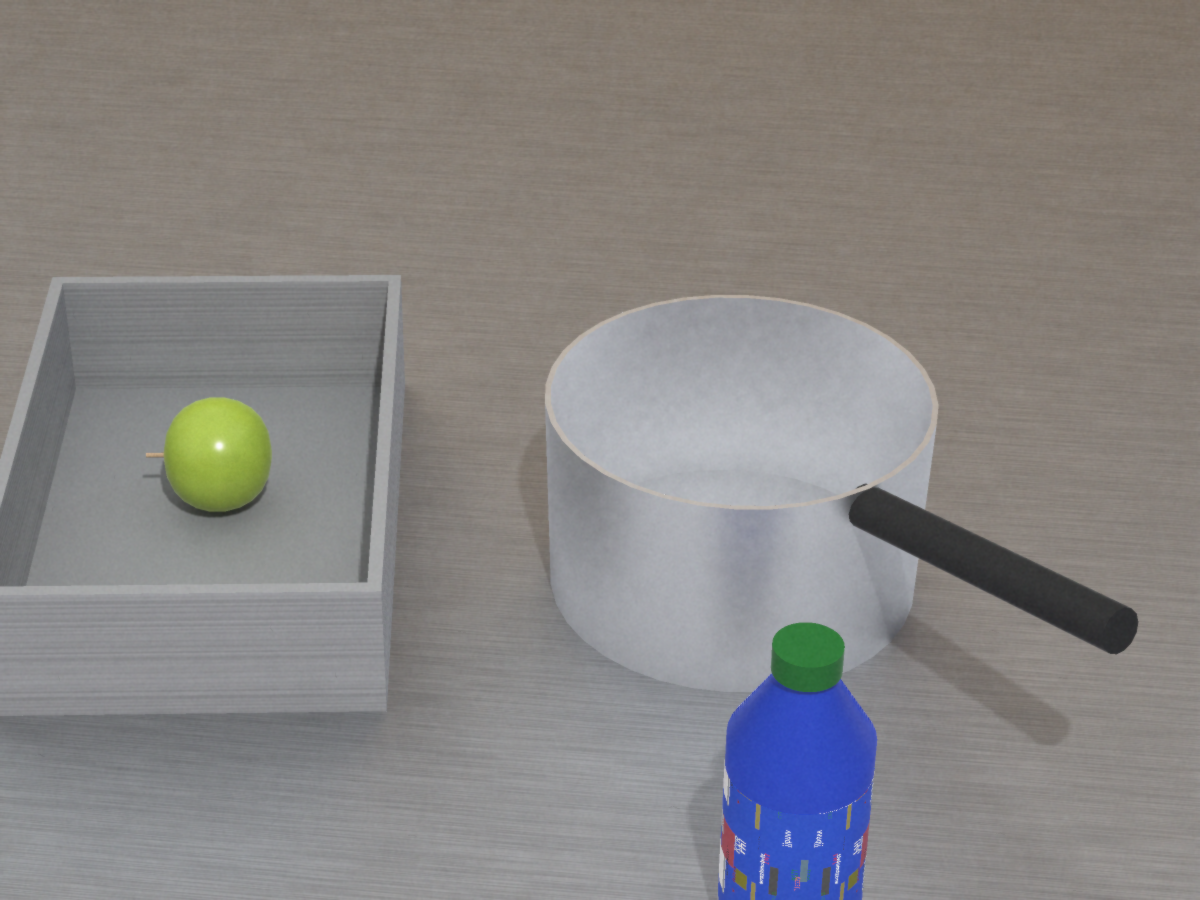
**Is the pot at 758,441 farther from the camera than the bottle at 798,778, or is it the other way around?**
pot

**What distance separates the surface at 130,313 from the camera, in m? Leave out the unit.**
1.46

**Guess how far the surface at 760,679 is from the lens. Answer in m. Leave out the unit.**
1.27

**Could you tell me how far apart the bottle at 798,778 and the pot at 758,441 really are, in m? Leave out the unit.**
0.39

**which is deeper the surface at 265,198 or the surface at 863,579**
surface at 265,198

**Is distance camera to the surface at 86,555 smaller than 0.7 m?**
no

